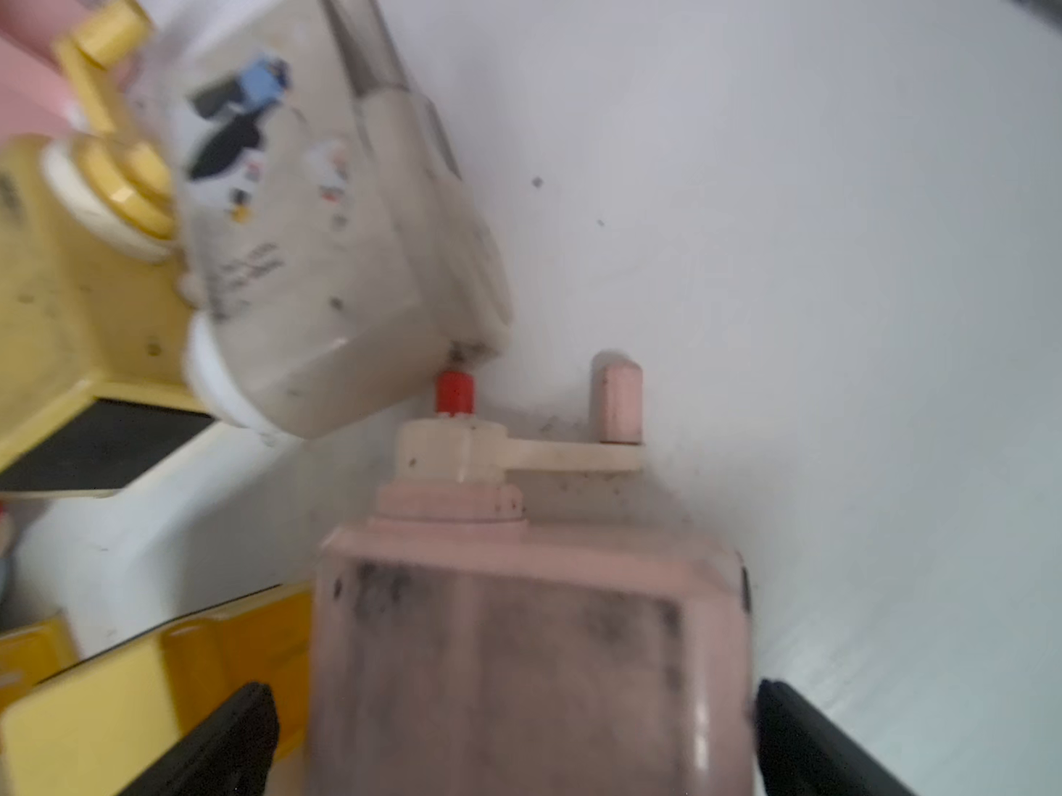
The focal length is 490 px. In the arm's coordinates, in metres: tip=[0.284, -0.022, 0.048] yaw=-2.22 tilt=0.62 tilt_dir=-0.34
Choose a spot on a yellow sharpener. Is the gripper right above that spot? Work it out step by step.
Yellow sharpener: pixel (19, 317)
Spot straight below the gripper: (548, 648)
Offset right in the image ≈ -0.123 m
Offset up in the image ≈ 0.079 m
Image right, in the arm's axes = (cos(yaw), sin(yaw)) = (cos(-2.22), sin(-2.22)) = (-0.605, -0.797)
Image up, in the arm's axes = (-sin(yaw), cos(yaw)) = (0.797, -0.605)
Move = offset right × image right + offset up × image up = -0.123 × (-0.605, -0.797) + 0.079 × (0.797, -0.605) = (0.137, 0.050) m
New position = tip + move = (0.284, -0.022) + (0.137, 0.050) = (0.421, 0.028) m
Distance to move = √(0.137² + 0.050²) = 0.146 m
Lined up (within 0.02 m)? 0.146 ≥ 0.02, so no
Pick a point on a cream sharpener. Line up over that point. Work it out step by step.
Cream sharpener: pixel (305, 262)
Spot straight below the gripper: (548, 648)
Offset right in the image ≈ -0.046 m
Offset up in the image ≈ 0.086 m
Image right, in the arm's axes = (cos(yaw), sin(yaw)) = (cos(-2.22), sin(-2.22)) = (-0.605, -0.797)
Image up, in the arm's axes = (-sin(yaw), cos(yaw)) = (0.797, -0.605)
Move = offset right × image right + offset up × image up = -0.046 × (-0.605, -0.797) + 0.086 × (0.797, -0.605) = (0.096, -0.015) m
New position = tip + move = (0.284, -0.022) + (0.096, -0.015) = (0.380, -0.037) m
Distance to move = √(0.096² + (-0.015)²) = 0.097 m
Lined up already (within 0.02 m)? 0.097 ≥ 0.02, so no
